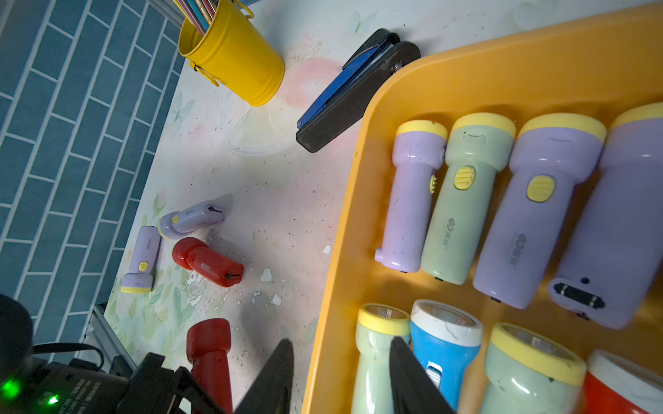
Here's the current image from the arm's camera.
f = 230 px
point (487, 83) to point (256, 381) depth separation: 4.3 inches.
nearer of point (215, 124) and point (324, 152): Point (324, 152).
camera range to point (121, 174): 23.3 inches.
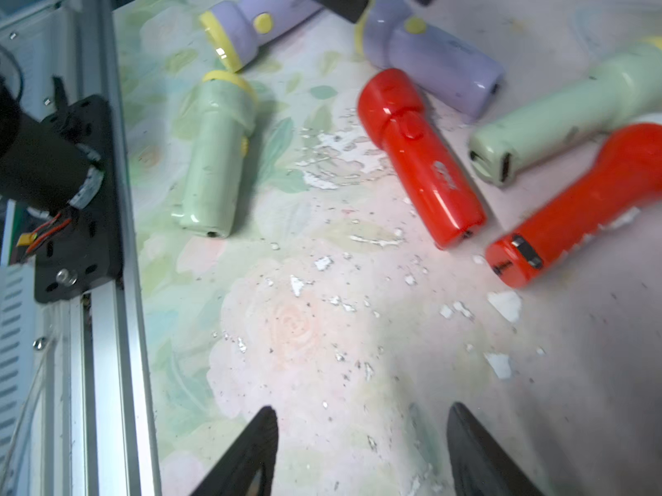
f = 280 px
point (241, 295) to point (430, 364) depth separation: 1.8 inches.
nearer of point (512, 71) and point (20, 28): Point (512, 71).
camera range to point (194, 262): 9.3 inches.
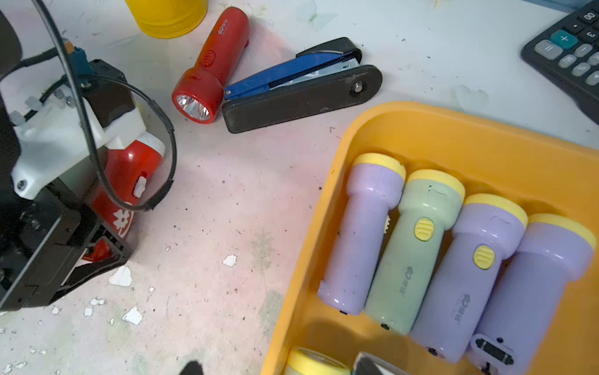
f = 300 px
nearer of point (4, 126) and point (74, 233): Point (4, 126).
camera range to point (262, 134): 12.6 inches.
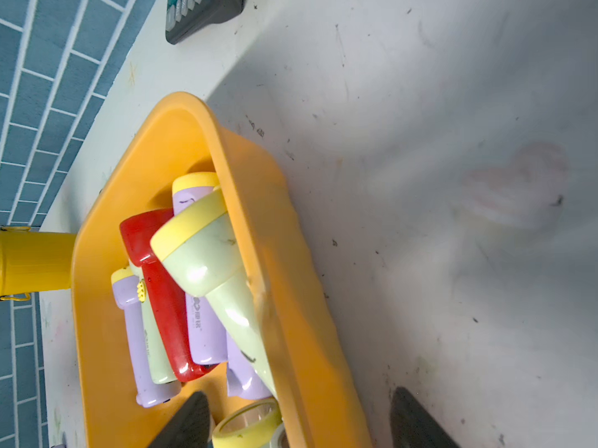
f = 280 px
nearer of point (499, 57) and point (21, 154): Point (499, 57).
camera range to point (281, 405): 3.9 inches.
